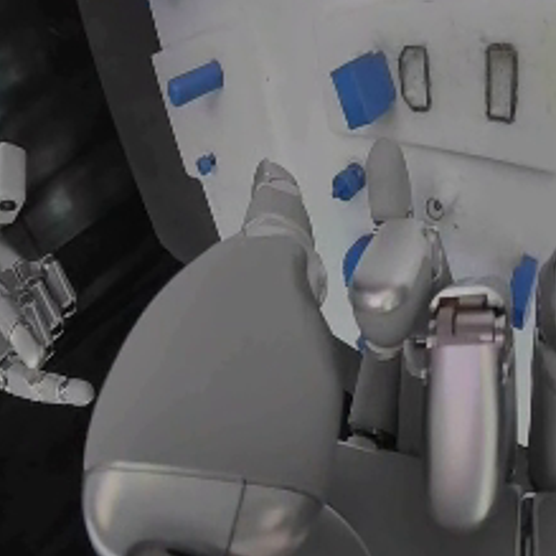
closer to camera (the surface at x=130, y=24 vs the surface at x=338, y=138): the surface at x=338, y=138
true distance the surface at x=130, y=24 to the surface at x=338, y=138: 0.30 m
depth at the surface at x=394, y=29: 0.12 m
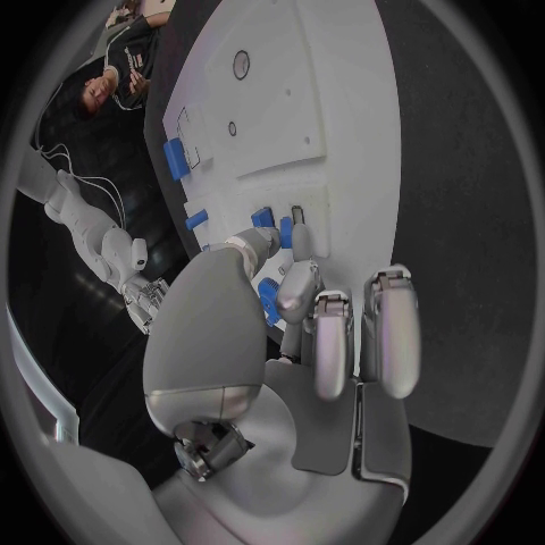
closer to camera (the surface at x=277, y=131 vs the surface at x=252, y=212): the surface at x=277, y=131
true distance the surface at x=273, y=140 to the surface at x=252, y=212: 0.07 m
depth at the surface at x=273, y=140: 0.11 m
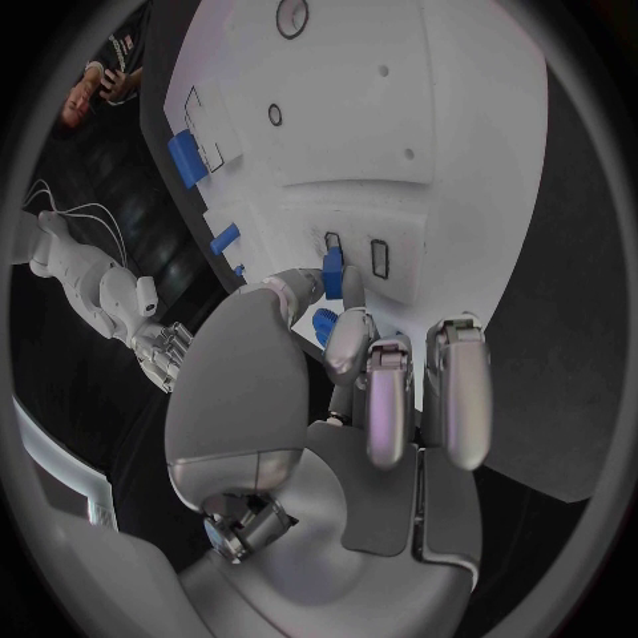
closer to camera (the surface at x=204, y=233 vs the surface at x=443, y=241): the surface at x=443, y=241
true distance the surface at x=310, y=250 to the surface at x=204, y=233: 0.37 m
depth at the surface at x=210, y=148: 0.12 m
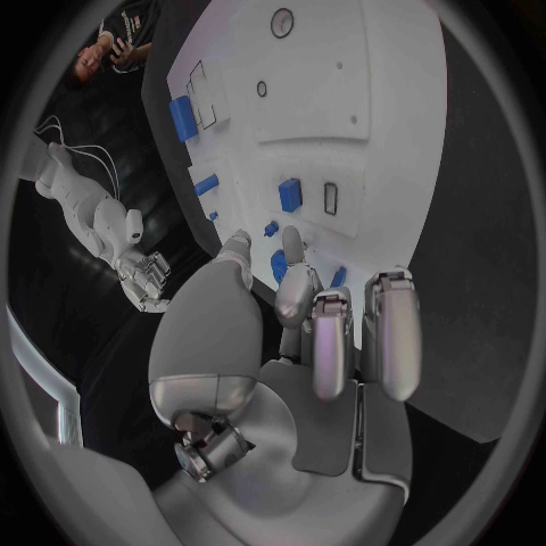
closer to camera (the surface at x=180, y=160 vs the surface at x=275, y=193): the surface at x=275, y=193
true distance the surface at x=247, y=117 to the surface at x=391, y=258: 0.18 m
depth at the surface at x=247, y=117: 0.13 m
